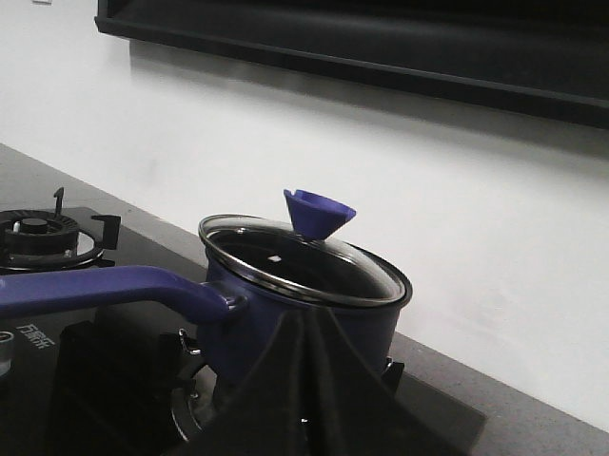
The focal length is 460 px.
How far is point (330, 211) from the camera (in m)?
0.373
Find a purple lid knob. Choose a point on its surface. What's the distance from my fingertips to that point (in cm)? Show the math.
Where the fingertips would meet: pixel (311, 344), depth ≈ 11.7 cm
Purple lid knob: pixel (316, 214), depth ≈ 37.2 cm
Forward = object depth - fingertip depth = 37.2 - 11.7 = 25.5 cm
Right of the fingertips ≈ 0.6 cm
Down from the fingertips ≈ -3.5 cm
Total distance = sqrt(forward^2 + right^2 + down^2) = sqrt(25.5^2 + 0.6^2 + (-3.5)^2) = 25.7 cm
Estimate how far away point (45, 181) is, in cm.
97.0
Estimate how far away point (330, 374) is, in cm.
8.2
